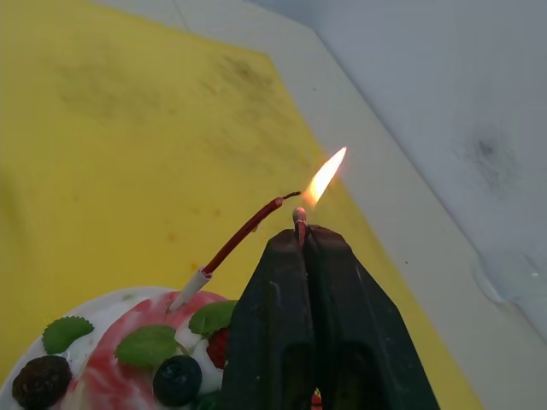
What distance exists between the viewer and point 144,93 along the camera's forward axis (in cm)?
31.7

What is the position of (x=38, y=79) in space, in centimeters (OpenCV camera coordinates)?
(-18.3, -9.8, 25.9)

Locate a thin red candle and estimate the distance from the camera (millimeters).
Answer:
[237,238], 113 millimeters

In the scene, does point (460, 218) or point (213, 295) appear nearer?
point (213, 295)

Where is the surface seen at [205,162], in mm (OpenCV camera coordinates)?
(-61, -37, 303)

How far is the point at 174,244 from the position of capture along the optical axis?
0.769 ft

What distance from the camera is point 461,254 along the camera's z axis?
1.749 feet

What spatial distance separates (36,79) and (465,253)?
60.2cm

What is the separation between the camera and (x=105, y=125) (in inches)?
10.52

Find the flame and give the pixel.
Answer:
(325, 175)

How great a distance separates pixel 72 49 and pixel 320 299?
342mm

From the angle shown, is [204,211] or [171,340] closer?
[171,340]

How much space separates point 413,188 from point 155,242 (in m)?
0.479

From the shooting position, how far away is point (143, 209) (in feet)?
0.782

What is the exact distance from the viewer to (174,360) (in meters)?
0.107

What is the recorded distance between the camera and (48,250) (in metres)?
0.188

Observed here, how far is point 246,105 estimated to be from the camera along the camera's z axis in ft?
1.320

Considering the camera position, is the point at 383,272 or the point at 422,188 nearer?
the point at 383,272

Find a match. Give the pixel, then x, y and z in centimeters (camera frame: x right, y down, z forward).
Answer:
(297, 215), at (0.8, 0.4, 11.1)

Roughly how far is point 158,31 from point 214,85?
0.100 meters
